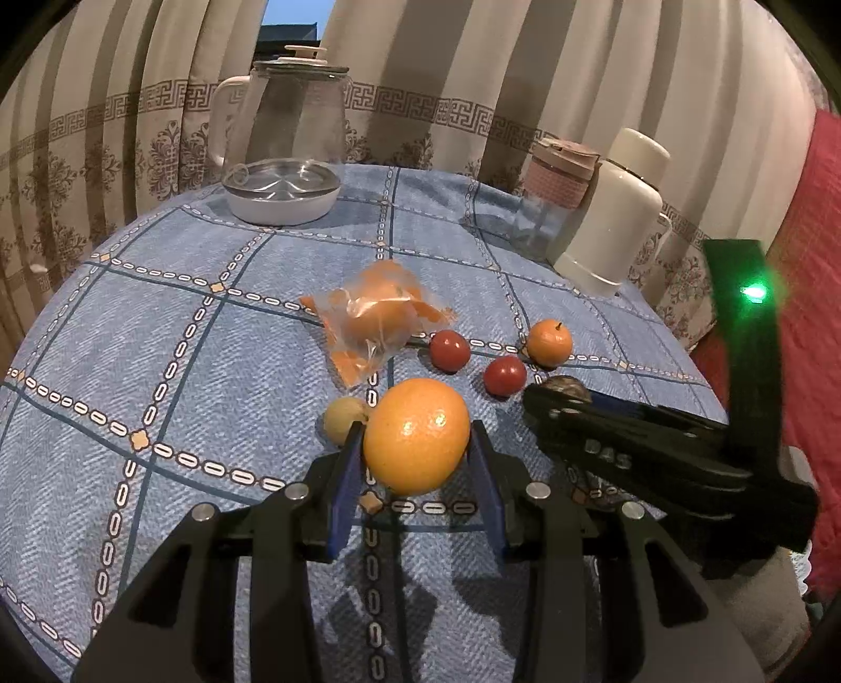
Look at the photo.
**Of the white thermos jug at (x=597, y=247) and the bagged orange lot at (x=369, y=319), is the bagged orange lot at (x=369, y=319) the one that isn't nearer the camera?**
No

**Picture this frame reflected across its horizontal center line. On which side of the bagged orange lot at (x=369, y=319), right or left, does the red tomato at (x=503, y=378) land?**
Right

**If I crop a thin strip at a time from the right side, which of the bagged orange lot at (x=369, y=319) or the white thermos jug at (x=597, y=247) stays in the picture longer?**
The bagged orange lot

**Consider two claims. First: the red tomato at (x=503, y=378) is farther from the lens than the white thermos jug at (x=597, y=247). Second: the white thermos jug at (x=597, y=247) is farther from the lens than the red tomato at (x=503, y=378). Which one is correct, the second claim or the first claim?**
The second claim

